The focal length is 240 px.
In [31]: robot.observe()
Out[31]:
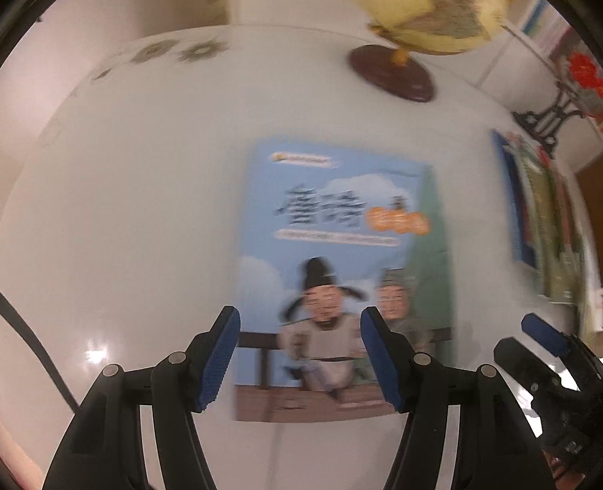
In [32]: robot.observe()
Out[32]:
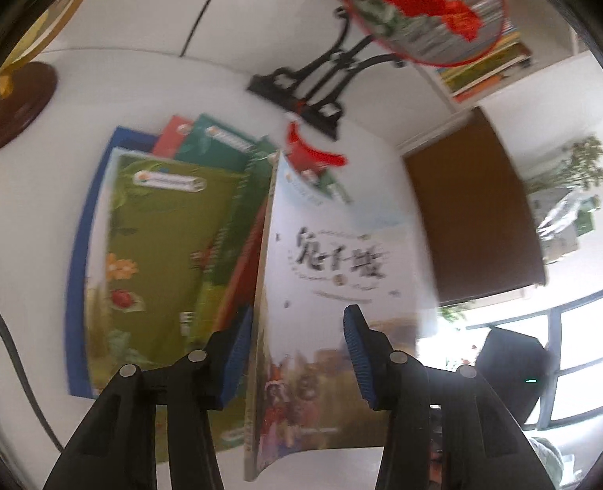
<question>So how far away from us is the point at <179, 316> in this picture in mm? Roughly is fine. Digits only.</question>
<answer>138</answer>
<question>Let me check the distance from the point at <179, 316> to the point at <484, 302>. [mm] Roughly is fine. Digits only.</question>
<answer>1847</answer>
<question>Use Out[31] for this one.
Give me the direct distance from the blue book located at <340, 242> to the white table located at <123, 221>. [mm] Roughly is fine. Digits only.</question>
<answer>180</answer>
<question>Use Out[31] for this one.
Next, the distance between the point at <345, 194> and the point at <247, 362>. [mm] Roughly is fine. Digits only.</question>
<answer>145</answer>
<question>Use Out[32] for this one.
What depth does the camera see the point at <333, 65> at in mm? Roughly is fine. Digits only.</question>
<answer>247</answer>
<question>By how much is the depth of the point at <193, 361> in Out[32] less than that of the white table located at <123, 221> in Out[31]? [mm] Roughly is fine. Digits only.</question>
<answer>94</answer>
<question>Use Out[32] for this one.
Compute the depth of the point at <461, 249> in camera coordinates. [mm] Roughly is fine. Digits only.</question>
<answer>404</answer>
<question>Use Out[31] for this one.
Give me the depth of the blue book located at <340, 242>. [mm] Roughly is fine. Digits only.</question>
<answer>177</answer>
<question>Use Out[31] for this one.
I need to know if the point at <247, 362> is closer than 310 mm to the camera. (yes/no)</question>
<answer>Yes</answer>
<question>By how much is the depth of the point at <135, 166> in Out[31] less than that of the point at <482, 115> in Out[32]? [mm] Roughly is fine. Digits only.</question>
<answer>162</answer>
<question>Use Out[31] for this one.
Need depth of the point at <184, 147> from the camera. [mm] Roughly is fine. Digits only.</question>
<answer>192</answer>
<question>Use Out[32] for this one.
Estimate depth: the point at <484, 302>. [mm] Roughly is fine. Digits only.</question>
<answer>1316</answer>
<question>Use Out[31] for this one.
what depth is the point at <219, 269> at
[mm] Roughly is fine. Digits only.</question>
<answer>162</answer>
